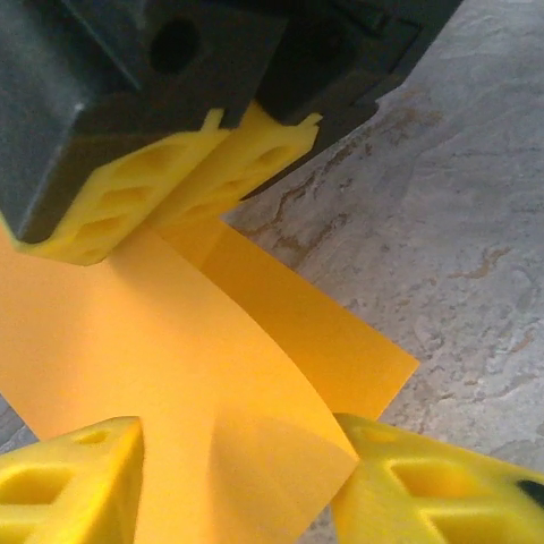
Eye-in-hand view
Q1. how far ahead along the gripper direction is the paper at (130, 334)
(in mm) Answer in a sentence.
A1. The approach-axis offset between the TCP and the paper at (130, 334) is 21 mm.

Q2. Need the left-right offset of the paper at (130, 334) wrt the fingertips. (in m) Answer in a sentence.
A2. Measured sideways from the fingers, the position of the paper at (130, 334) is 0.024 m to the left.

